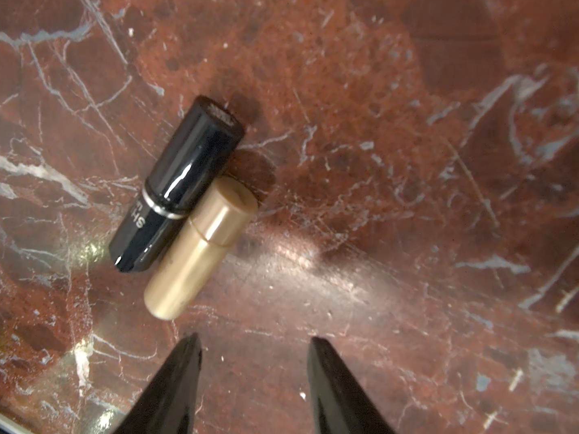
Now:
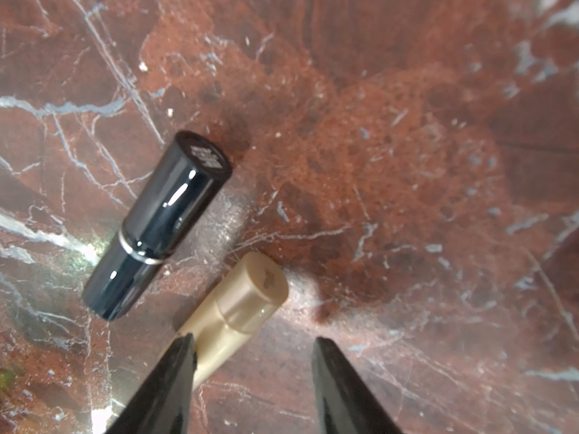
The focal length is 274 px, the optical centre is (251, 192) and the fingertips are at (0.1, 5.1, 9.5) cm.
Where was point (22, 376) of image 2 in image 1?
[10, 319]
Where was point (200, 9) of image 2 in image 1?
out of view
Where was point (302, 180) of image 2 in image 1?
[249, 88]
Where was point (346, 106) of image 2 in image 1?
[281, 12]
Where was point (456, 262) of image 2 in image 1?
[387, 158]
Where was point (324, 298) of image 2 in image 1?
[276, 206]
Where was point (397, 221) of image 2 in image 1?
[333, 121]
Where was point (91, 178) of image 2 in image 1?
[64, 105]
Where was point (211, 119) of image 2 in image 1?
[167, 35]
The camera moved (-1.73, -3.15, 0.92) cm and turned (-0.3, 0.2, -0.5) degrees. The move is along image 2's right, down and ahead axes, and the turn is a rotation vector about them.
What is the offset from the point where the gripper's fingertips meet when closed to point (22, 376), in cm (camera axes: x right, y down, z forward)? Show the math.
Same point in image 1: (10, 319)
Lens distortion: small
Without the rotation = (10, 319) rotated by (0.3, -0.2, 0.5) degrees = (8, 316)
Disparity in y = 316 - 376 = -60 px
Pixels from centre = 316 - 192 = 124 px
Depth = (focal length × move down - pixels from centre × move ahead) / disparity = (274 × (-3.15) - 124 × 0.92) / (-60) = (-863.1 - 114.08) / (-60) = -977.18 / (-60) = 16.3 cm
Right of the camera ≈ -13.7 cm
Down from the camera ≈ 10.3 cm
From the fingertips = (right, down, depth) - fingertips = (-13.7, 10.3, 16.3) - (0.1, 5.1, 9.5) = (-13.8, 5.2, 6.8) cm
If I closed now, would that point be between the fingertips? no
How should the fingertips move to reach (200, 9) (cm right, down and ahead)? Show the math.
Same point in image 1: out of view, so can't triangulate
Depth ≈ 8.0 cm
Right of the camera ≈ -1.5 cm
Down from the camera ≈ -5.0 cm
From the fingertips = (right, down, depth) - fingertips = (-1.5, -5.0, 8.0) - (0.1, 5.1, 9.5) = (-1.6, -10.1, -1.5) cm
If I closed now, would that point be between the fingertips? no
